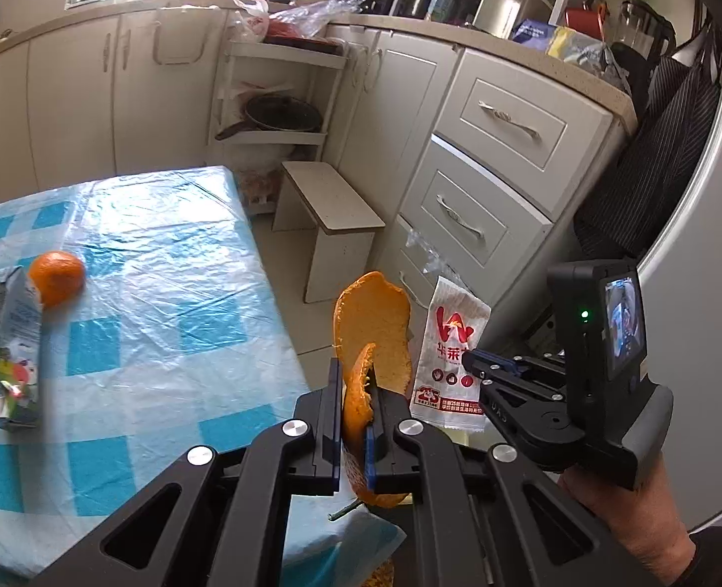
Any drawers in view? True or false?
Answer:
true
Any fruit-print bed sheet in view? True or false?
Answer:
false
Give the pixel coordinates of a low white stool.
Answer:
x=331, y=215
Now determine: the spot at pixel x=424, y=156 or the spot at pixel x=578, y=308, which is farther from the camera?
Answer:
spot at pixel x=424, y=156
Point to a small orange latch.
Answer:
small orange latch not found
